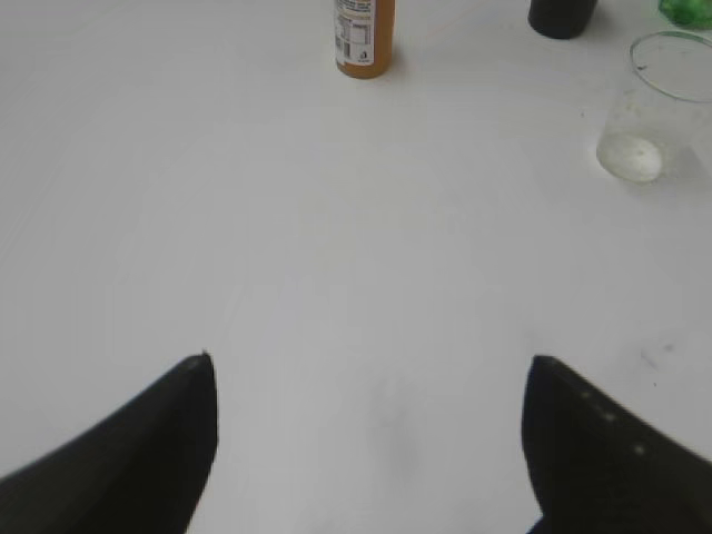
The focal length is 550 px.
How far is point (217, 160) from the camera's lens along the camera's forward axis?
1.439 feet

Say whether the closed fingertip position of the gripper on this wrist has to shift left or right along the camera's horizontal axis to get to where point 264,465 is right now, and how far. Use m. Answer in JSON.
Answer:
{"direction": "left", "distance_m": 0.054}

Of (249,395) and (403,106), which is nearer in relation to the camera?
(249,395)

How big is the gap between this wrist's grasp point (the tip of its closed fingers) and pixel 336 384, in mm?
223

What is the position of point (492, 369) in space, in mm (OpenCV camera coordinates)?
(85, 76, 343)

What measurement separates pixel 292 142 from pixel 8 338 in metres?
0.243

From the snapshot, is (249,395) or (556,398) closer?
(556,398)

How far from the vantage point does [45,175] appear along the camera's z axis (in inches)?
16.82

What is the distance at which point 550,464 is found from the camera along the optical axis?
0.105m

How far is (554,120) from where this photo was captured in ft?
1.538

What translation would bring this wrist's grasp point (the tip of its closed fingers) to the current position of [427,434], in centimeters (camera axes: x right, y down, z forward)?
(4.0, 7.7, 20.1)

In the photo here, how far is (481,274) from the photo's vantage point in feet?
1.253

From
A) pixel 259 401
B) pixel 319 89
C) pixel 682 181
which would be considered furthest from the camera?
pixel 319 89

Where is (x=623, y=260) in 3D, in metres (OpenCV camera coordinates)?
(0.189, 0.009, 0.390)

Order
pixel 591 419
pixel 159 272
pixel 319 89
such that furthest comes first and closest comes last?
pixel 319 89
pixel 159 272
pixel 591 419

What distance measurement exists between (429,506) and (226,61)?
408 millimetres

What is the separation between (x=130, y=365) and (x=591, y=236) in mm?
327

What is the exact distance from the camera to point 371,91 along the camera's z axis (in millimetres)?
487

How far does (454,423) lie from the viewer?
0.325 meters

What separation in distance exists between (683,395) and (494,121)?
0.251 metres

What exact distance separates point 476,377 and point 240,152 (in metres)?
0.253

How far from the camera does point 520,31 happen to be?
53.9 cm

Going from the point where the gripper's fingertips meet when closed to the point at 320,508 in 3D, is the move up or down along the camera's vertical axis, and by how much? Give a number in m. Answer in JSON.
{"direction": "down", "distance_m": 0.110}

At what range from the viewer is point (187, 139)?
451 millimetres

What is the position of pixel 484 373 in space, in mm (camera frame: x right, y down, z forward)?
(80, 78, 342)
